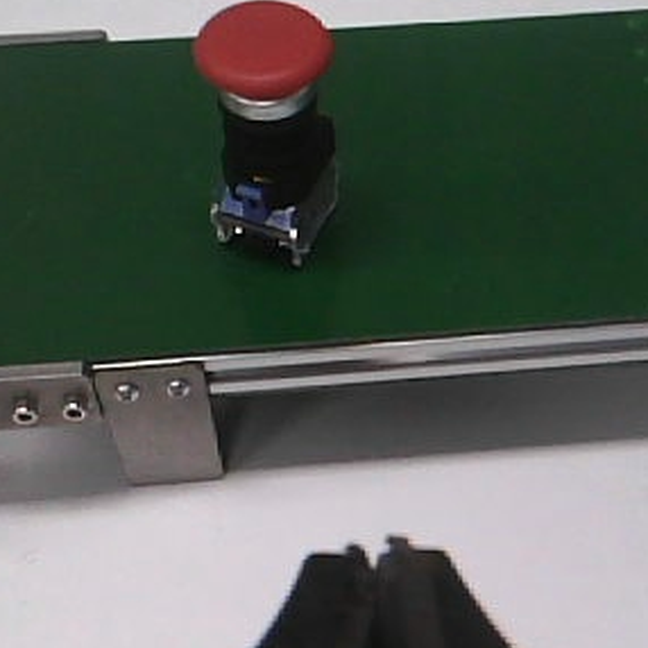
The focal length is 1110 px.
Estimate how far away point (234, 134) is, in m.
0.329
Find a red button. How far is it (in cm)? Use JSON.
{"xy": [263, 50], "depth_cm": 31.4}
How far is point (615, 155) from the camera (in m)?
0.390
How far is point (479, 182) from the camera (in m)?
0.382
